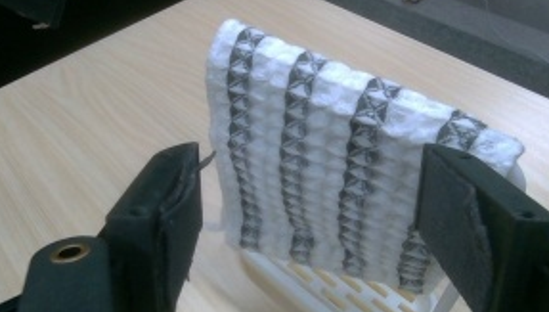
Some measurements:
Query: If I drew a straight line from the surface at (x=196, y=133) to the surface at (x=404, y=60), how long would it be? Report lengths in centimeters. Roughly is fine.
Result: My estimate is 26 cm.
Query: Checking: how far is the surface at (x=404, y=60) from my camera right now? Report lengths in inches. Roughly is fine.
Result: Roughly 19 in from the viewpoint.
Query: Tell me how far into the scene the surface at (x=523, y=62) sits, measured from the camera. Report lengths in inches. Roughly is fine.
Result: It's 57 in away.
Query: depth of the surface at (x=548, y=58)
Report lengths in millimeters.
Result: The camera is 1466 mm from the surface at (x=548, y=58).
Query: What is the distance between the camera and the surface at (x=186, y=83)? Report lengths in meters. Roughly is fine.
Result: Maybe 0.49 m.
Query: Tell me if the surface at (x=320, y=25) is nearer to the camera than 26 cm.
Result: No
